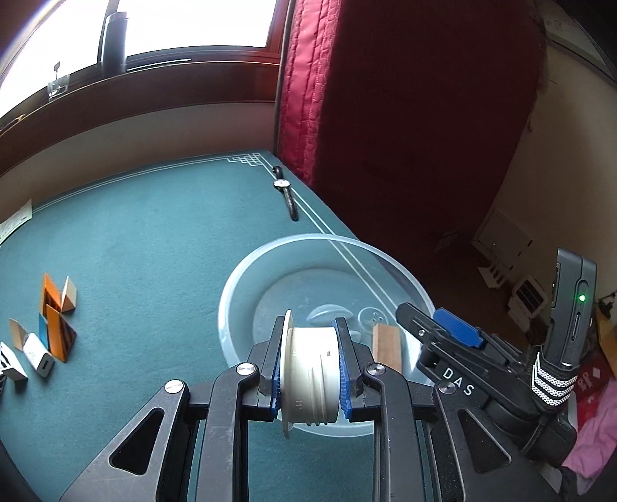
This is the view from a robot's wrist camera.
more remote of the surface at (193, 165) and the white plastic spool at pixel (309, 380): surface at (193, 165)
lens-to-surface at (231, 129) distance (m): 0.51
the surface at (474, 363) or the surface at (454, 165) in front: surface at (474, 363)
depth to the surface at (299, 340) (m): 0.10
